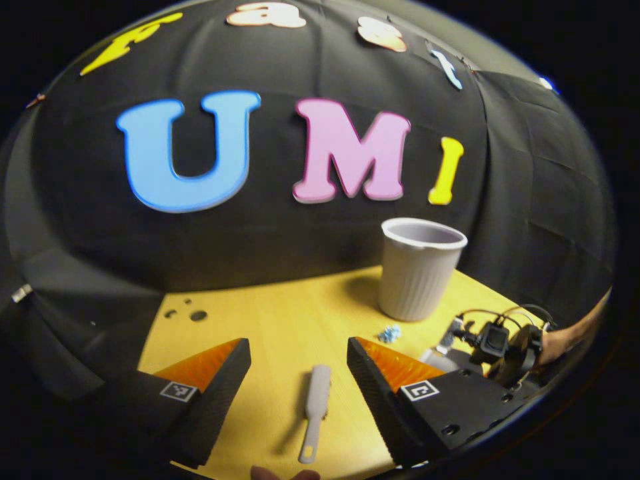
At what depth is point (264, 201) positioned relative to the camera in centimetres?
49.1

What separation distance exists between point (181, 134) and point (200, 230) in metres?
0.270

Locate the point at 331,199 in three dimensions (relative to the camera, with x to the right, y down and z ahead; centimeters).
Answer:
(3.0, -12.1, 54.6)

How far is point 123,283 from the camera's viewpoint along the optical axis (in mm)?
435

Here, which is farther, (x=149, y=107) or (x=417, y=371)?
(x=149, y=107)

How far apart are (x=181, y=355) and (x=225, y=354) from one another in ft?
1.501

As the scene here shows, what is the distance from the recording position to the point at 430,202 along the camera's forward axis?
68.0 cm

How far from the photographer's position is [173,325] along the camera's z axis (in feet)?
1.537

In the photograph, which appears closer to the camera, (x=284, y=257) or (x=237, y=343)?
(x=237, y=343)

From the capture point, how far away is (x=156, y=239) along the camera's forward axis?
1.388 ft

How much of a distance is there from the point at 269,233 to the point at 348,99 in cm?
45.3

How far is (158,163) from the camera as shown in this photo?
33.2cm

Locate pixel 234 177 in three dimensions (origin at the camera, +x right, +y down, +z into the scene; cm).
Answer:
(-18.2, -15.5, 41.7)

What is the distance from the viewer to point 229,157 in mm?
394

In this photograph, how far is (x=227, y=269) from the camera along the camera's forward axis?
558 millimetres

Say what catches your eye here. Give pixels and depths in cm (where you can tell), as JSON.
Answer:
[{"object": "yellow table", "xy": [271, 313], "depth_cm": 57.1}, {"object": "small grey broom", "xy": [315, 410]}, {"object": "pale blue scrap", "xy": [390, 333], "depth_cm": 48.8}, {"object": "ribbed grey garbage bin", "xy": [419, 270], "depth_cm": 45.8}]

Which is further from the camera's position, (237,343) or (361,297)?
(361,297)

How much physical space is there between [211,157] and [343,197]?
35.0 centimetres
